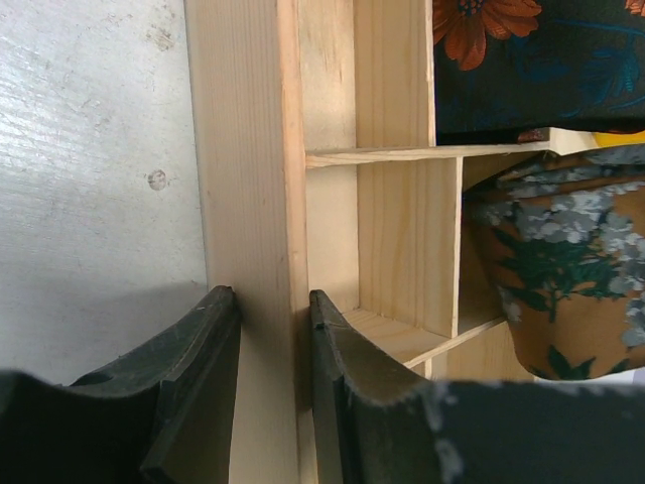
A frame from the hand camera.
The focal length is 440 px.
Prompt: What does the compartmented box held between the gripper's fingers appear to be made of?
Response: The box appears to be made of light-coloured wood.

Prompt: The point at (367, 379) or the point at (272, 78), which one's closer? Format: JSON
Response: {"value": "point at (367, 379)"}

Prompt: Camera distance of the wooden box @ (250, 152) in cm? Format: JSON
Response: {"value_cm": 12.6}

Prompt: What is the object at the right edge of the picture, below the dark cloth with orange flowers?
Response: A brown floral-patterned cloth

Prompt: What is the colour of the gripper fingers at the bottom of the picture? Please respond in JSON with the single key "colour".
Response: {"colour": "black"}

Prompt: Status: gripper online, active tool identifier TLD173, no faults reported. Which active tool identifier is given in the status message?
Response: The active tool identifier is TLD173.

